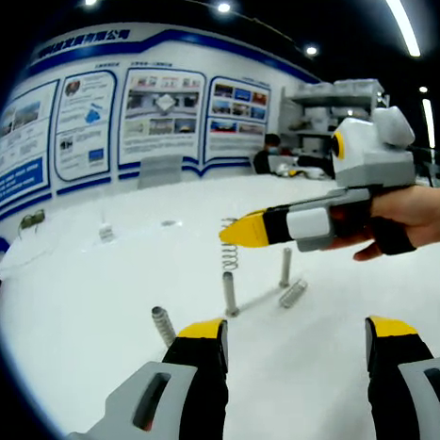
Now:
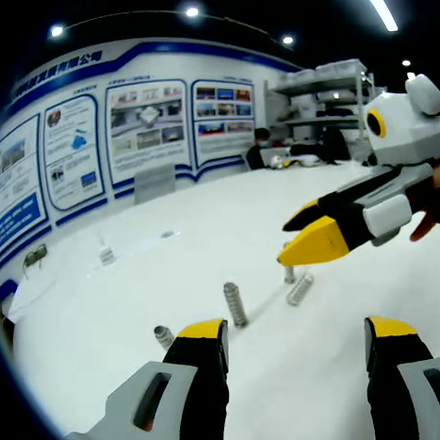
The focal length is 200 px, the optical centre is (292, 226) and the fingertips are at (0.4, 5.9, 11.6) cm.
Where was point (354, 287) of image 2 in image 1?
[345, 298]
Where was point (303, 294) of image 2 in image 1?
[296, 298]
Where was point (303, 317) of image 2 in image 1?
[296, 320]
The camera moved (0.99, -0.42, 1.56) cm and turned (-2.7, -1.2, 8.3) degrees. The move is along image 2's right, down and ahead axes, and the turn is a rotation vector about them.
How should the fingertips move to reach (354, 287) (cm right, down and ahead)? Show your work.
Same point in image 1: (345, 298)
Lens distortion: small
With the camera's turn undone = (345, 298) rotated by (2.7, 1.2, -8.3) degrees = (358, 279)
Disparity in y = 279 − 287 = -8 px, too small to triangulate
Depth by eye ≈ 24.8 cm
Right of the camera ≈ 8.2 cm
Down from the camera ≈ 8.2 cm
Offset = (right, down, depth) − fingertips = (8.2, 8.2, 24.8) − (0.4, 5.9, 11.6) = (7.8, 2.3, 13.2) cm
Between the fingers? no
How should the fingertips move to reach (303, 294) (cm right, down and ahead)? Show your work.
Same point in image 1: (296, 298)
Lens distortion: small
With the camera's turn undone = (296, 298) rotated by (2.7, 1.2, -8.3) degrees = (310, 286)
Disparity in y = 286 − 294 = -8 px, too small to triangulate
Depth by eye ≈ 24.3 cm
Right of the camera ≈ 1.4 cm
Down from the camera ≈ 8.7 cm
Offset = (right, down, depth) − fingertips = (1.4, 8.7, 24.3) − (0.4, 5.9, 11.6) = (1.0, 2.8, 12.7) cm
Between the fingers? no
